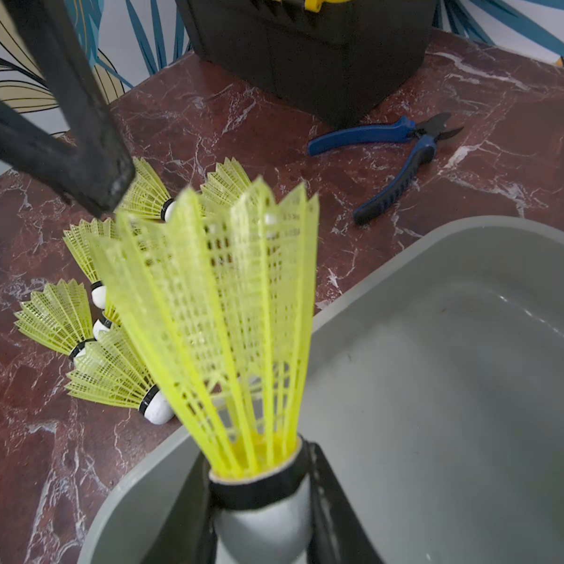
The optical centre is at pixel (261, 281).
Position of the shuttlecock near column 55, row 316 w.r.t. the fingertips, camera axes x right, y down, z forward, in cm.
(-18.0, -2.0, 18.4)
